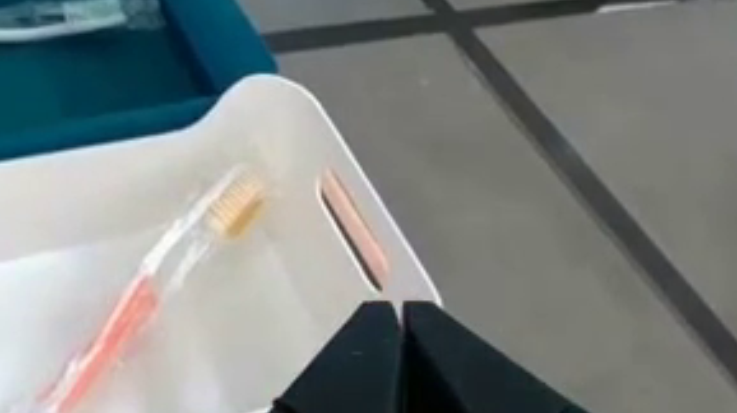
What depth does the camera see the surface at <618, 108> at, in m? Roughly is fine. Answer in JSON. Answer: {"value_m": 2.1}
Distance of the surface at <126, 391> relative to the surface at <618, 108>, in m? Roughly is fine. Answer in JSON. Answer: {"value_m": 1.9}
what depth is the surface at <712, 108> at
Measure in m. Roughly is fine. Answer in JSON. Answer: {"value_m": 2.2}
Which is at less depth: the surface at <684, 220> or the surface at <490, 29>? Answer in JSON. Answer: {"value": "surface at <684, 220>"}
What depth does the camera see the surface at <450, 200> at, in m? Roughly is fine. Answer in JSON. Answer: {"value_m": 1.7}
